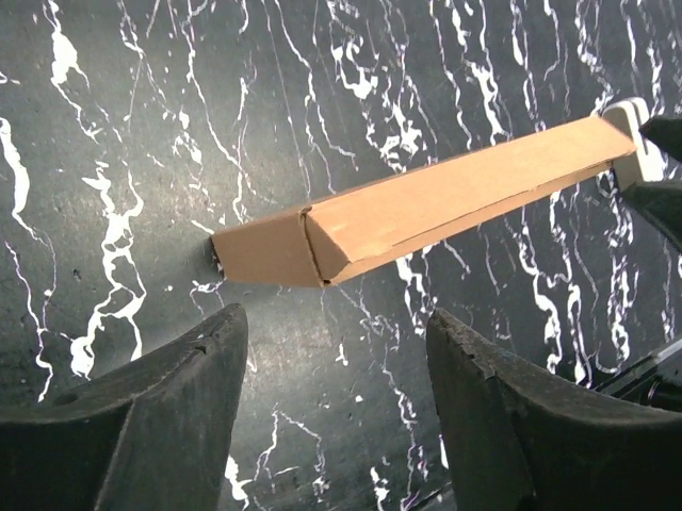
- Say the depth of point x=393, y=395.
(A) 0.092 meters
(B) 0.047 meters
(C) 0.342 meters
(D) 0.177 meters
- C
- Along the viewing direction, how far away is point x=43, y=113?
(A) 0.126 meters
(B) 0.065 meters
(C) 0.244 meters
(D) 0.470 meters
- C
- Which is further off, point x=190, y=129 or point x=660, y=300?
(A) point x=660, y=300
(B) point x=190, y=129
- A
